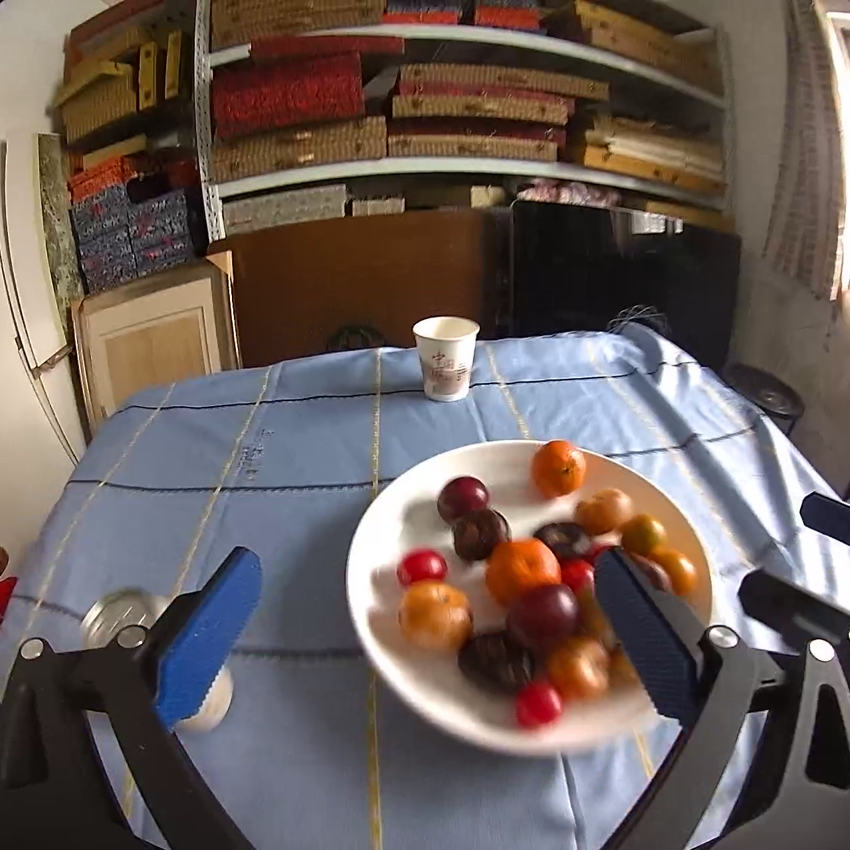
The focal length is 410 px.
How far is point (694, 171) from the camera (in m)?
1.01
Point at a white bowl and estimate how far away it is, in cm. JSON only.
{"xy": [401, 520], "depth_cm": 30.1}
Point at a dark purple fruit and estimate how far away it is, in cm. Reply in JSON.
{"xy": [545, 613], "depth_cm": 19.0}
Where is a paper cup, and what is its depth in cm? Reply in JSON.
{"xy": [445, 340], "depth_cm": 43.0}
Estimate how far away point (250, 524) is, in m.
0.33
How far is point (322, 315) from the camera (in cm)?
120.1
